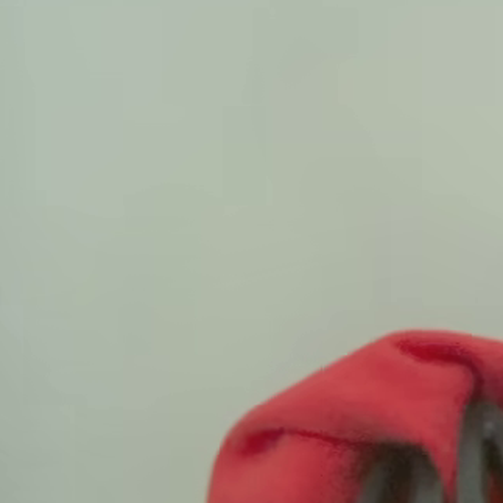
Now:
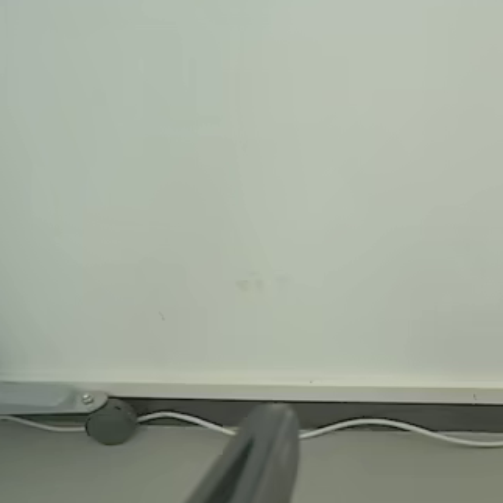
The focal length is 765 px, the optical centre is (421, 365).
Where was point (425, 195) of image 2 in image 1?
[181, 348]
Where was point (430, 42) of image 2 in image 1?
[150, 212]
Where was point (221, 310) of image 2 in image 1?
[1, 499]
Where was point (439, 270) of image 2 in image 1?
[212, 414]
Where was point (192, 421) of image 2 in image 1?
out of view
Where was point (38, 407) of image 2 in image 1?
out of view
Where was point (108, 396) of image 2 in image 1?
out of view
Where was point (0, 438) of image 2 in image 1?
out of view
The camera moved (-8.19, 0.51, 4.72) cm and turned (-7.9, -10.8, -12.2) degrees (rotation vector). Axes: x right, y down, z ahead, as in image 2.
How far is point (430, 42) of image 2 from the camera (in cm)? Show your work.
In image 1: (150, 212)
Lens distortion: small
Corrected for the turn = (150, 212) rotated by (7.9, 10.8, 12.2) degrees = (344, 69)
Disparity in x = 344 - 430 = -86 px
Pixels from centre = 344 - 421 = -77 px
Depth = (focal length * move right - pixels from centre * move ahead) / disparity = (765 * (-8.19) - (-77) * 4.72) / (-86) = (-6265.35 - (-363.44)) / (-86) = -5901.91 / (-86) = 68.6 cm
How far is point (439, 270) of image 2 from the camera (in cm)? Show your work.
In image 1: (212, 414)
Lens distortion: small
Corrected for the turn = (212, 414) rotated by (7.9, 10.8, 12.2) degrees = (365, 280)
Disparity in x = 365 - 439 = -74 px
Pixels from centre = 365 - 421 = -56 px
Depth = (focal length * move right - pixels from centre * move ahead) / disparity = (765 * (-8.19) - (-56) * 4.72) / (-74) = (-6265.35 - (-264.32)) / (-74) = -6001.03 / (-74) = 81.1 cm
